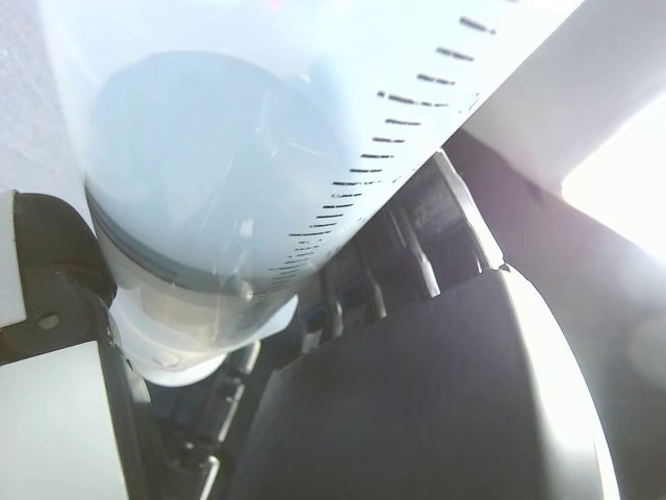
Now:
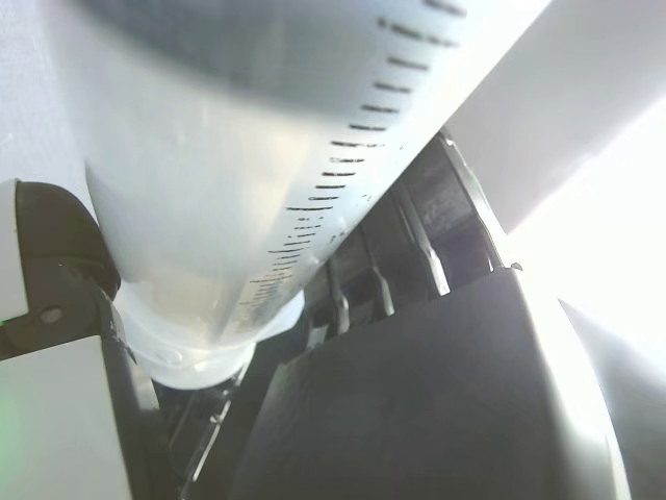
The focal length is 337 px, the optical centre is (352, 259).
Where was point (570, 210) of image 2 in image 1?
[648, 140]
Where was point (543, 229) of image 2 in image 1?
[614, 164]
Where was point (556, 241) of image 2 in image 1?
[628, 177]
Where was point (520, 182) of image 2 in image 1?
[588, 109]
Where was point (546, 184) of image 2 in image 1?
[620, 110]
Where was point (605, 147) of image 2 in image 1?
out of view
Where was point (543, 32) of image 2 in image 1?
out of view
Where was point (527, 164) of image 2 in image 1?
[596, 86]
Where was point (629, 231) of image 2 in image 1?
out of view
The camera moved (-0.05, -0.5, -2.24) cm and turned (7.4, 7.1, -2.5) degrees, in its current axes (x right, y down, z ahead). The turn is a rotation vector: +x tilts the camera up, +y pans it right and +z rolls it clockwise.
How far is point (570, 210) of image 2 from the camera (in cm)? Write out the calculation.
Match in image 1: (648, 140)
Lens distortion: small
Without the rotation = (648, 140) rotated by (-7.4, -7.1, 2.5) degrees = (577, 206)
Shift in x = 577 - 570 = 7 px, too small to triangulate
Depth by eye ≈ 46.8 cm
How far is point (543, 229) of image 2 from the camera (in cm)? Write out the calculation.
Match in image 1: (614, 164)
Lens distortion: small
Without the rotation = (614, 164) rotated by (-7.4, -7.1, 2.5) degrees = (550, 225)
Shift in x = 550 - 543 = 7 px, too small to triangulate
Depth by eye ≈ 49.3 cm
